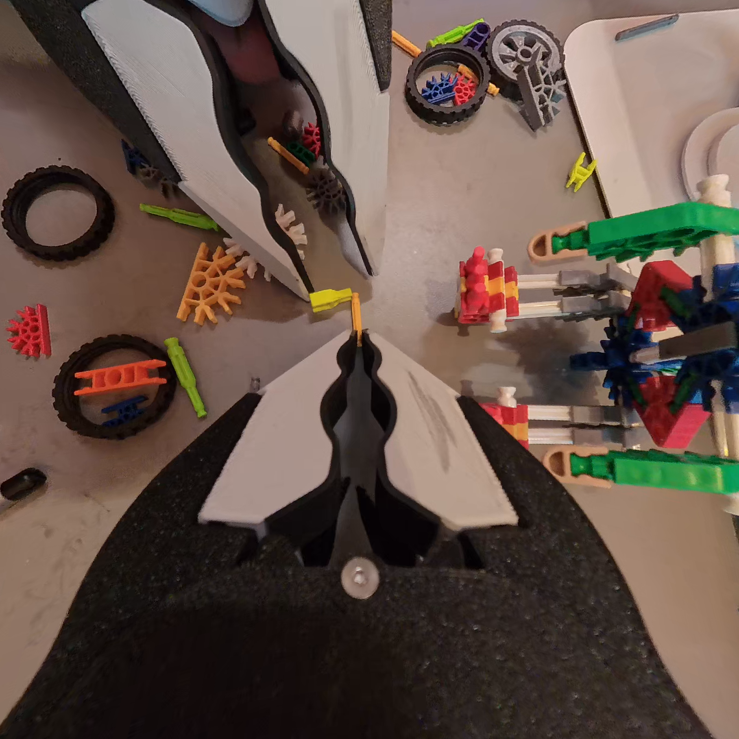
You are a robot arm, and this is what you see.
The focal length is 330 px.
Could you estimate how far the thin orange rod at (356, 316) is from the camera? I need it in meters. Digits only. 0.15
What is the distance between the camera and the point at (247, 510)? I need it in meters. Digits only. 0.06
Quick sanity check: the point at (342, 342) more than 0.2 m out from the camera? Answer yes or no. No
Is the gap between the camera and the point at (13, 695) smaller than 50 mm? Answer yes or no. No
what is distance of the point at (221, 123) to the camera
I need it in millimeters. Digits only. 102
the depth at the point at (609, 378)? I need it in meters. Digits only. 0.15
